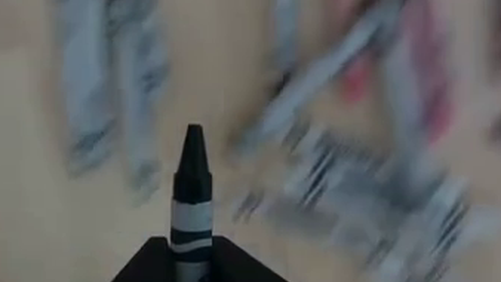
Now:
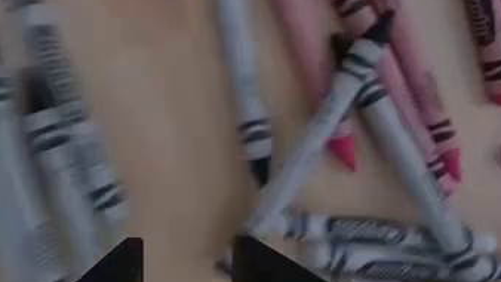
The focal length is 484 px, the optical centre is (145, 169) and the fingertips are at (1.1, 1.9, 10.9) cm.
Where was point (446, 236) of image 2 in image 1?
[418, 173]
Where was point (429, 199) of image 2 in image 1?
[411, 140]
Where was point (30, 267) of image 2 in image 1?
[89, 114]
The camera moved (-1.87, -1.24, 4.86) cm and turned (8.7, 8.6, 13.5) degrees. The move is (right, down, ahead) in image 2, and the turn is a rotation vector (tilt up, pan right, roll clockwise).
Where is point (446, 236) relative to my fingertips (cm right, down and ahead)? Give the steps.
Match in image 1: (418, 173)
Lens distortion: small
With the camera's turn undone = (418, 173) rotated by (-8.7, -8.6, -13.5) degrees = (333, 192)
Disparity in x = 333 - 446 = -113 px
Pixels from centre = 333 - 145 = 188 px
Depth = (focal length * move right - pixels from centre * move ahead) / disparity = (484 * (-1.87) - 188 * 4.86) / (-113) = (-905.08 - 913.68) / (-113) = -1818.76 / (-113) = 16.1 cm
Right of the camera ≈ 10.2 cm
Down from the camera ≈ 2.3 cm
From the fingertips = (right, down, depth) - fingertips = (10.2, 2.3, 16.1) - (1.1, 1.9, 10.9) = (9.1, 0.4, 5.2) cm
Between the fingers? no
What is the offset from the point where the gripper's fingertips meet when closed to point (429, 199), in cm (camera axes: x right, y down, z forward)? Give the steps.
Match in image 1: (411, 140)
Lens distortion: small
With the camera's turn undone = (411, 140) rotated by (-8.7, -8.6, -13.5) degrees = (318, 164)
Disparity in x = 318 - 429 = -111 px
Pixels from centre = 318 - 145 = 173 px
Depth = (focal length * move right - pixels from centre * move ahead) / disparity = (484 * (-1.87) - 173 * 4.86) / (-111) = (-905.08 - 840.78) / (-111) = -1745.86 / (-111) = 15.7 cm
Right of the camera = (x - centre x) * depth / focal length = (429 - 145) * 15.7 / 484 = 9.2 cm
Down from the camera = (y - centre y) * depth / focal length = (199 - 169) * 15.7 / 484 = 1.0 cm
From the fingertips = (right, down, depth) - fingertips = (9.2, 1.0, 15.7) - (1.1, 1.9, 10.9) = (8.1, -0.9, 4.8) cm
Between the fingers? no
